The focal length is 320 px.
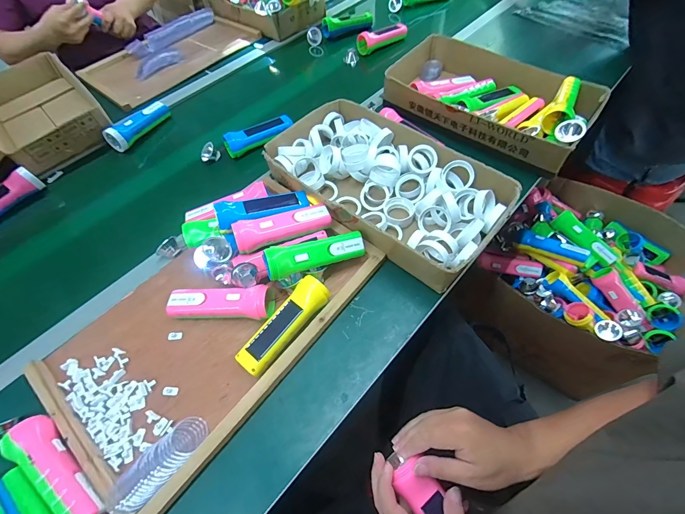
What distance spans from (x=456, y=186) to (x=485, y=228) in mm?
105

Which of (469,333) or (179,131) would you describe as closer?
(469,333)

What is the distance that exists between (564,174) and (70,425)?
53.47 inches

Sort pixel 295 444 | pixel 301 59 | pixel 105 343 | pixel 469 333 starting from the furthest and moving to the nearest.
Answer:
1. pixel 301 59
2. pixel 469 333
3. pixel 105 343
4. pixel 295 444

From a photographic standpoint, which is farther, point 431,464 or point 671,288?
point 671,288

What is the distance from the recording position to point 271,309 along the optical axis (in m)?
0.51

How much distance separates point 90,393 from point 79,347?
3.36 inches

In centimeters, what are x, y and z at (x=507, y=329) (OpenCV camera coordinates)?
(45.7, 20.2, 89.5)

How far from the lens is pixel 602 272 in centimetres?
75.4

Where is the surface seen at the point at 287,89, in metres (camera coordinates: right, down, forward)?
(-0.176, -0.531, 1.027)

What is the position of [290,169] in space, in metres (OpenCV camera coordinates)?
(-0.096, -0.161, 0.597)

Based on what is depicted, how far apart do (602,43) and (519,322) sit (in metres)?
0.78

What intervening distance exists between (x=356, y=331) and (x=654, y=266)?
2.939ft

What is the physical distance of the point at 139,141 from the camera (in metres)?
0.80

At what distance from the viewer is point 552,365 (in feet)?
3.10

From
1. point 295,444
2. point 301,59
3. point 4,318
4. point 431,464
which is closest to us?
point 431,464

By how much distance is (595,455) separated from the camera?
28.3 cm

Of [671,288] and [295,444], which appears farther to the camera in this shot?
[671,288]

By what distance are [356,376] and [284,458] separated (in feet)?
0.45

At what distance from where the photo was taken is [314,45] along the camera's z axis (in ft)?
3.24

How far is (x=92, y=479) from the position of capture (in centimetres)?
38.4

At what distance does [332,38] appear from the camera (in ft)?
3.29

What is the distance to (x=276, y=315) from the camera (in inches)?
18.25
